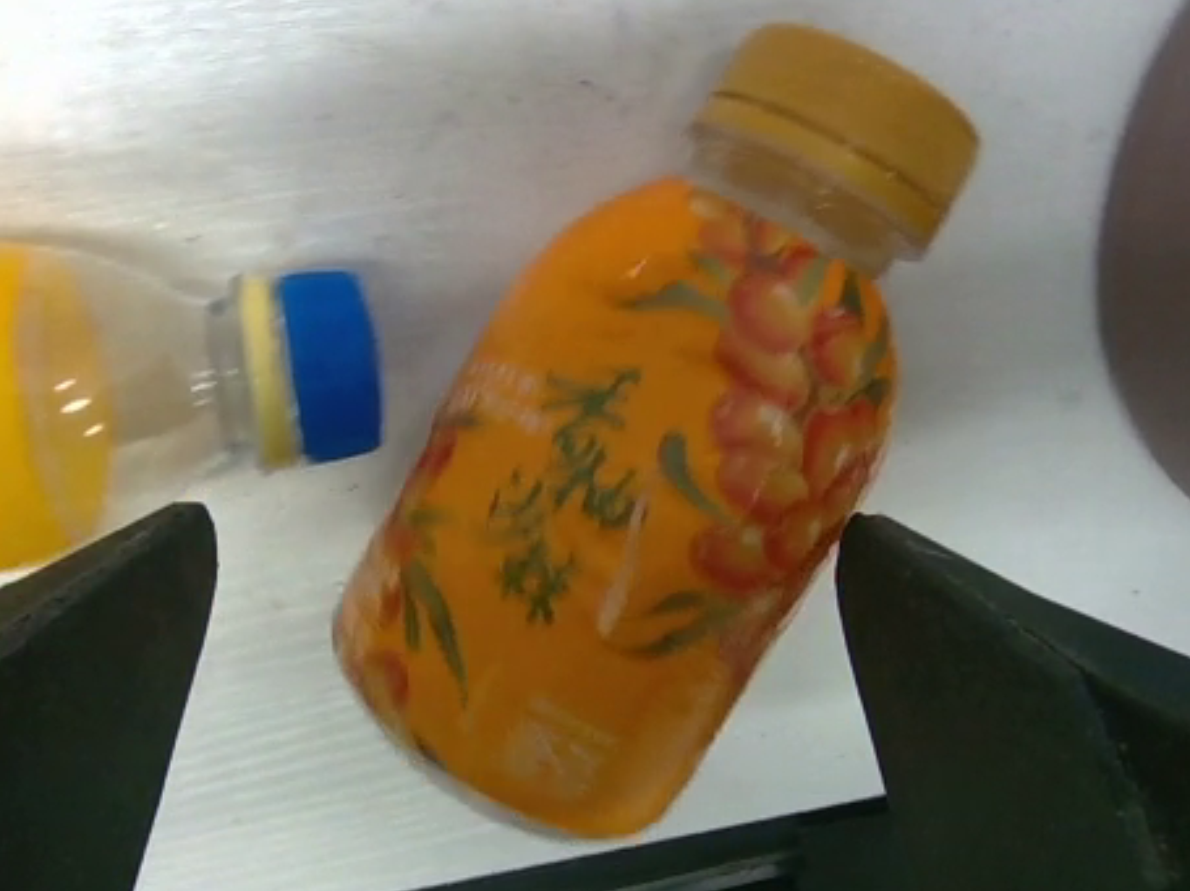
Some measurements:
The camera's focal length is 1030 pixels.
[request] If the blue cap at (328, 338) and the small orange bottle at (652, 450) were each laid flat in a case, which would need the longer case, the small orange bottle at (652, 450) or the blue cap at (328, 338)?
A) the small orange bottle B) the blue cap
[reply] A) the small orange bottle
[request] In a per-half count of items, which half's total, right or left, does the blue cap at (328, 338) add to?
A) right B) left
[reply] B) left
[request] To shift a zoomed-in viewing window from the small orange bottle at (652, 450) over to the blue cap at (328, 338), would the window move right or left?
A) right B) left
[reply] B) left
